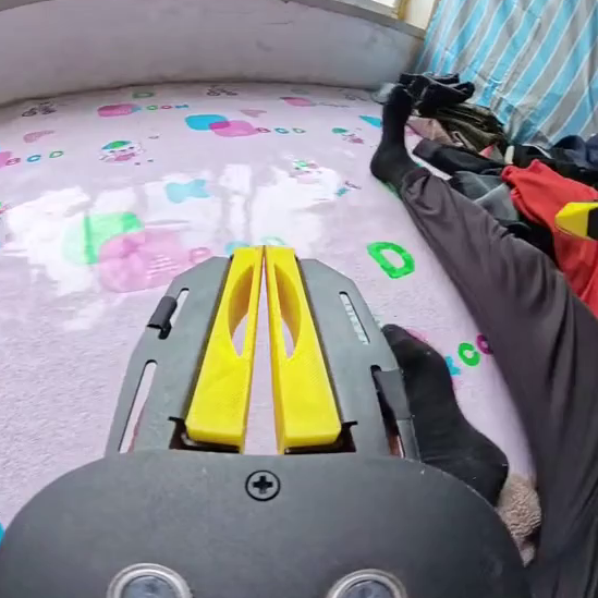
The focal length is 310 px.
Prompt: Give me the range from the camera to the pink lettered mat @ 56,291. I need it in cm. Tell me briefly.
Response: Close to 29.6 centimetres.

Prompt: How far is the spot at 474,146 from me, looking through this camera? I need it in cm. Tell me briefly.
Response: Depth: 85.9 centimetres.

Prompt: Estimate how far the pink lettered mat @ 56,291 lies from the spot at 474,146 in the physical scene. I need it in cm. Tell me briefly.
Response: Somewhere around 115.8 centimetres.

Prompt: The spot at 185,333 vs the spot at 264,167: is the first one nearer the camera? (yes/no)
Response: Yes.

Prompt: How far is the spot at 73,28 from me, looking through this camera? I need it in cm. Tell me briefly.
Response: Approximately 55.3 centimetres.

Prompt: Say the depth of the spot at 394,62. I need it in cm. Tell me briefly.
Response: About 125.2 centimetres from the camera.

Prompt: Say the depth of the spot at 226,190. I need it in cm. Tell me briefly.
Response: 49.8 centimetres or so.

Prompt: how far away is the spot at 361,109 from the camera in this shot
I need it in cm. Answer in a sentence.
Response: It's 105.4 centimetres away.

